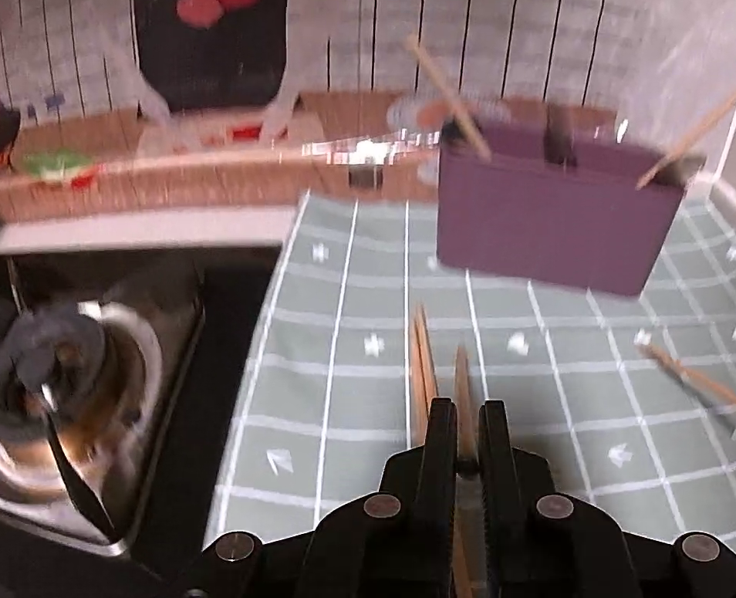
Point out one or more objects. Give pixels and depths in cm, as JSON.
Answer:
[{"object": "gas burner", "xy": [62, 384], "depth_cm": 26.1}, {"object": "purple holder", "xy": [555, 222], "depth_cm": 32.7}]

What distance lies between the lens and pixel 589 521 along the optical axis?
0.217 feet

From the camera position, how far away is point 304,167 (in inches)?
17.60

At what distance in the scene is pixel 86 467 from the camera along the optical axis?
243 millimetres

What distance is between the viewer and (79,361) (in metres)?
0.273

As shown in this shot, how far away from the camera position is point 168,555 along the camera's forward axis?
0.208 meters

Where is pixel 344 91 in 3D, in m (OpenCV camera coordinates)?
(-0.028, -0.188, 0.408)

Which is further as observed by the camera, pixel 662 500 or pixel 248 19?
pixel 248 19

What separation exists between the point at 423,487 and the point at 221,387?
241mm

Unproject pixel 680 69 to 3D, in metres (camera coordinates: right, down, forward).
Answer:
(0.295, -0.229, 0.351)

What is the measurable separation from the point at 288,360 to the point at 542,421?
166 mm

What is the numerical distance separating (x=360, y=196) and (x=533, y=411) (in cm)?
27.5

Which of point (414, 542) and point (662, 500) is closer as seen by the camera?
point (414, 542)

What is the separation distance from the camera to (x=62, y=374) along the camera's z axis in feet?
0.875

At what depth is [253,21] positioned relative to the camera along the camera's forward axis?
36.8 cm

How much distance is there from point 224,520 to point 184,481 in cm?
3.7

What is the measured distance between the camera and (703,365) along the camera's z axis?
28.6cm

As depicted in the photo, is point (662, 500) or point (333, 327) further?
point (333, 327)
